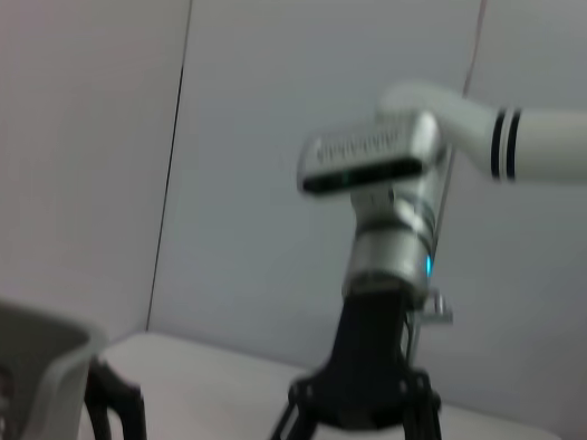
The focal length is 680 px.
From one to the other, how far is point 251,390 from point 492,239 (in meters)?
0.364

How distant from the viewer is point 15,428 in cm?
40.8

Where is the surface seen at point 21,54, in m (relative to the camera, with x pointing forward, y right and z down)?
(0.650, -0.255, -0.156)

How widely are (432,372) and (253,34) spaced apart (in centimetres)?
52.6

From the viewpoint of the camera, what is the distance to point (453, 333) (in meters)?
0.904

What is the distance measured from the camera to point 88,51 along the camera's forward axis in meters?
0.756

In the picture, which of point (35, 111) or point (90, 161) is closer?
point (35, 111)

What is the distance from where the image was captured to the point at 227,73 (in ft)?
3.178

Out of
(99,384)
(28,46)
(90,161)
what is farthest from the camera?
(90,161)

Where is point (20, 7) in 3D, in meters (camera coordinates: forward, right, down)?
(0.637, -0.251, -0.196)

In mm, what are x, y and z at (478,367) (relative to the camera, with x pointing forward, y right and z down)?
(898, 244, 195)

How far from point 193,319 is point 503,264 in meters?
0.446

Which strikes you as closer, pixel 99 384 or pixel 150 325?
pixel 99 384

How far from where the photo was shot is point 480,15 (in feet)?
2.872

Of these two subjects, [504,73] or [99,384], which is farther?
[504,73]

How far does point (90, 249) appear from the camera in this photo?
830 millimetres

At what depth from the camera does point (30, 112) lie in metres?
0.677

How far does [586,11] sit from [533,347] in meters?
0.425

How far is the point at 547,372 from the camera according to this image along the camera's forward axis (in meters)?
0.875

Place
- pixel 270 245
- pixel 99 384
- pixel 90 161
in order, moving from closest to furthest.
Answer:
pixel 99 384 < pixel 90 161 < pixel 270 245

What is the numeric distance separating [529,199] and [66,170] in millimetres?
562

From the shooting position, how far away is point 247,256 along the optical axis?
0.976m

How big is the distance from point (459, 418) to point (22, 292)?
54.5 cm
